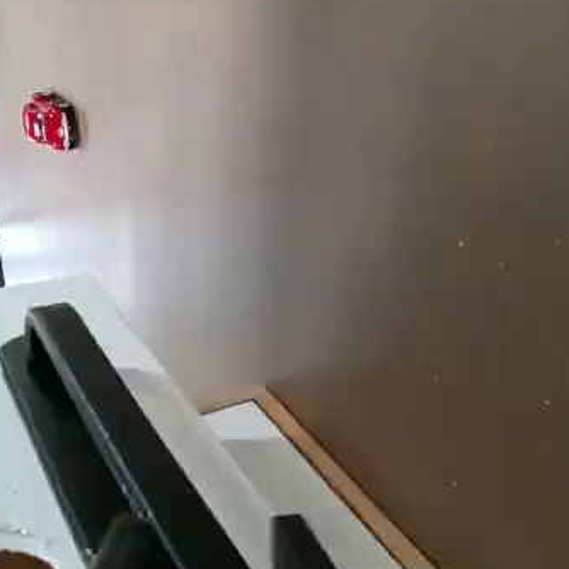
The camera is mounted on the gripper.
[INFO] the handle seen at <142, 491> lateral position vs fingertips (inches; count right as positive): -0.7
